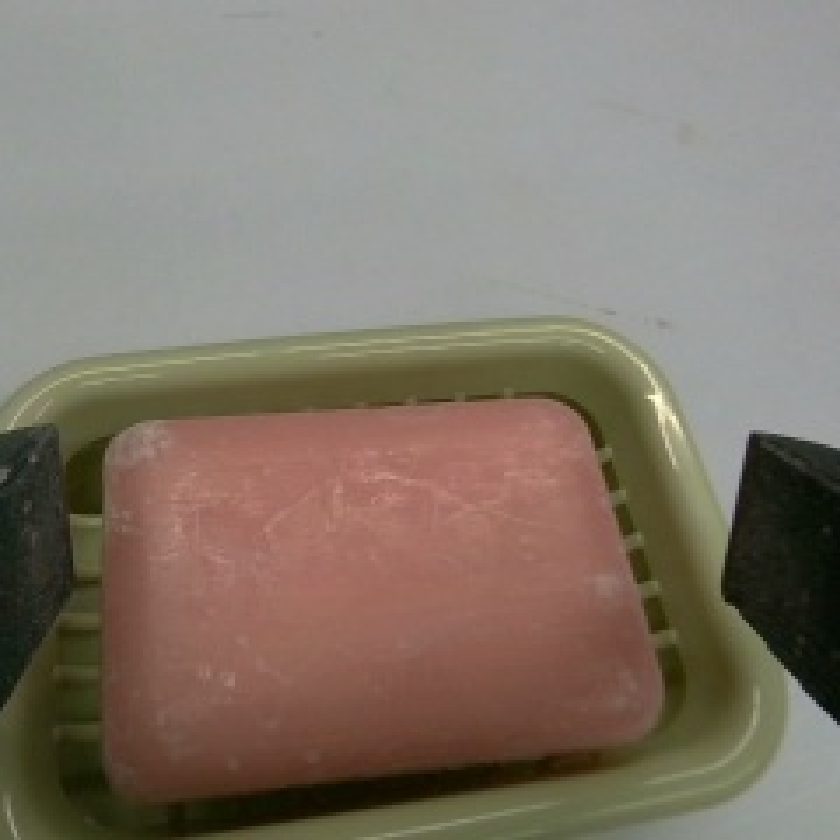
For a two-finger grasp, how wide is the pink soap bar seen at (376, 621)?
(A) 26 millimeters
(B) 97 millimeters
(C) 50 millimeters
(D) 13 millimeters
(C)
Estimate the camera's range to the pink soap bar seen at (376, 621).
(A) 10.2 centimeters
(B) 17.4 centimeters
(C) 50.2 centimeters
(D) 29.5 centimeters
(A)
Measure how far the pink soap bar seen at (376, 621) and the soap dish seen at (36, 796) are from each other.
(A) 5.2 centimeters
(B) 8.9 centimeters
(A)
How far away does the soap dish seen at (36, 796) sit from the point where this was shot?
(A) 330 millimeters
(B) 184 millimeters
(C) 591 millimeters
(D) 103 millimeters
(D)
